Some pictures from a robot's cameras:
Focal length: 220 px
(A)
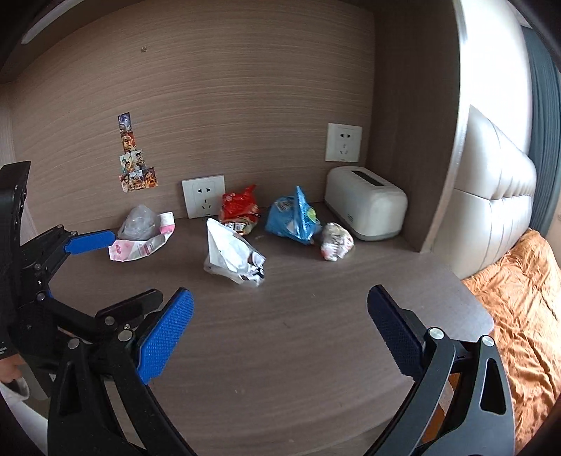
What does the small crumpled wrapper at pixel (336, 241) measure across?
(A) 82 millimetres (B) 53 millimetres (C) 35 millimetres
B
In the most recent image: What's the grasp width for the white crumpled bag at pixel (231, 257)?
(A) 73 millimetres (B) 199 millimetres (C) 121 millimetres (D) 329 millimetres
A
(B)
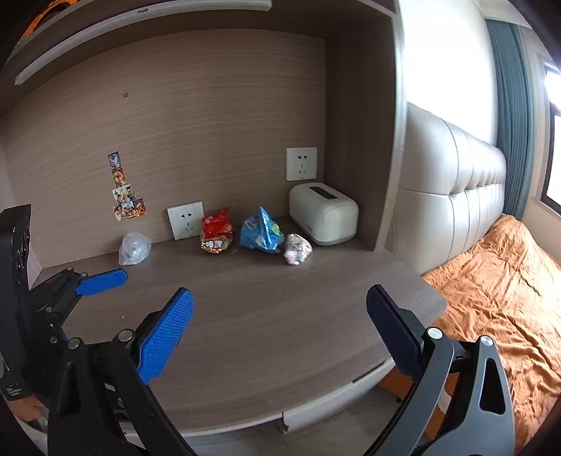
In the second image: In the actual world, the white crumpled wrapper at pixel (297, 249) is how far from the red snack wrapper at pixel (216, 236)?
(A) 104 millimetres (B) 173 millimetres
B
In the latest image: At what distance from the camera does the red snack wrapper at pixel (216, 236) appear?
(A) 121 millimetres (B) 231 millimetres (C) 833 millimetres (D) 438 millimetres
D
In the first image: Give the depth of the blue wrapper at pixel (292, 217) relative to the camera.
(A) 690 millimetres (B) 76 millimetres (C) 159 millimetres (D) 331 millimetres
D
